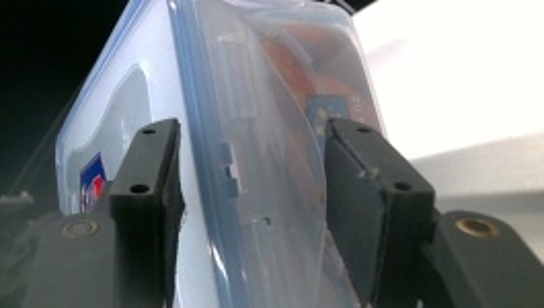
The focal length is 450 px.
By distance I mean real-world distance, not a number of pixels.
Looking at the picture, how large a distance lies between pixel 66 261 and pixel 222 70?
2.33 inches

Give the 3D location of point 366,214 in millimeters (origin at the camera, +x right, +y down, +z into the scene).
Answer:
(17, 11, 84)

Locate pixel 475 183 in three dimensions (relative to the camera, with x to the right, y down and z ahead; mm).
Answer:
(68, 10, 163)

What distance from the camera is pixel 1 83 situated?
1.174 metres

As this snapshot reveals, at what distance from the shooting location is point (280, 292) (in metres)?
0.096

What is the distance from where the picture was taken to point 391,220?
78 mm

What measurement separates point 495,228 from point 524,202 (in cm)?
8.8

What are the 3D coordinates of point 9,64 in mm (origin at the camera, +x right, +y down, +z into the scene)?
(-765, -259, 1199)

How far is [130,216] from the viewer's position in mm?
74

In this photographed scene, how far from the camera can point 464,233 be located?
0.240ft

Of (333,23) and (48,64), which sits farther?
(48,64)

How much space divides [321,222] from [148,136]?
4.6cm

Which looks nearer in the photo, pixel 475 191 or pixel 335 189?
pixel 335 189

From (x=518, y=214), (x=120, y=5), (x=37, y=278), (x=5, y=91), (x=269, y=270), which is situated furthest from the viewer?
(x=120, y=5)

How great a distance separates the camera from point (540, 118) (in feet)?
0.510

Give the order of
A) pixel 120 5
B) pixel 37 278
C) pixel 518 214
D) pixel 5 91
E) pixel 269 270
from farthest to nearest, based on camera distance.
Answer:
pixel 120 5, pixel 5 91, pixel 518 214, pixel 269 270, pixel 37 278

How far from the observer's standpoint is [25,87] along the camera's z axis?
3.962ft

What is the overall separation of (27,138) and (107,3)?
22.11 inches

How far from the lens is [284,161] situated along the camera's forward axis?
0.109m

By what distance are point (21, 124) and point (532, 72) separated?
50.47 inches

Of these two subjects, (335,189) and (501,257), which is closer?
(501,257)

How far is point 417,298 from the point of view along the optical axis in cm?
8.4

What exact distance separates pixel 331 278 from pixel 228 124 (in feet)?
0.142
